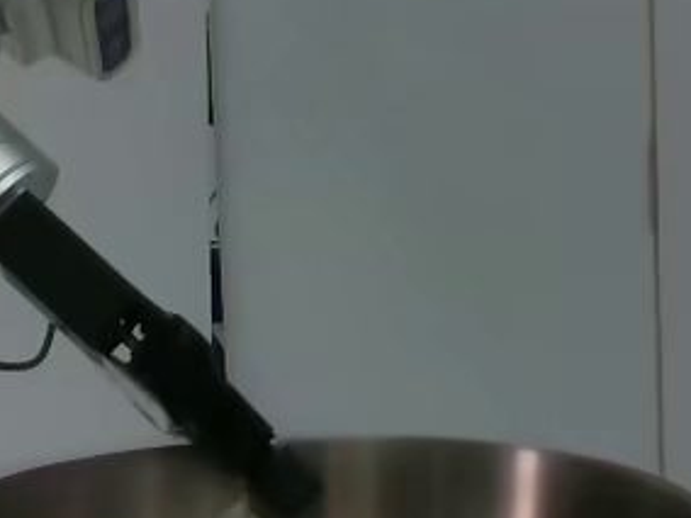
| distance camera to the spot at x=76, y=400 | 1001 millimeters |
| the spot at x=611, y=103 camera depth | 779 millimeters |
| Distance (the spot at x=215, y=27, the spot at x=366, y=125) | 191 millimeters |
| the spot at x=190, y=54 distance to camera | 1054 millimeters |
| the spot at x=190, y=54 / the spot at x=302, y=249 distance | 172 millimeters |
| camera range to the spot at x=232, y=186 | 1063 millimeters |
